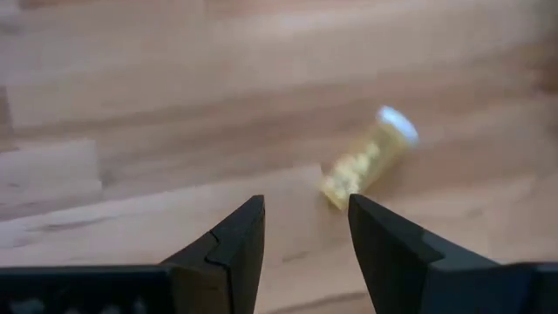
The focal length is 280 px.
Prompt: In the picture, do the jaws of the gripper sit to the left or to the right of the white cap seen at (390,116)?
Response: Left.

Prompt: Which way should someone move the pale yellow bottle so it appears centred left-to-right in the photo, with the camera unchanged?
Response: Left.

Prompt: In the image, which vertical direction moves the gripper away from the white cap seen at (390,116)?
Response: Down.

